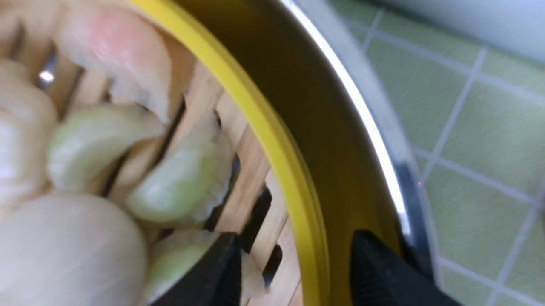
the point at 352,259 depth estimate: 11 centimeters
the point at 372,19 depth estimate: 16 centimeters
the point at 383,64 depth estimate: 16 centimeters
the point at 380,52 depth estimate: 16 centimeters
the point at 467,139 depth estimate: 16 centimeters
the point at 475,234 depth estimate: 16 centimeters
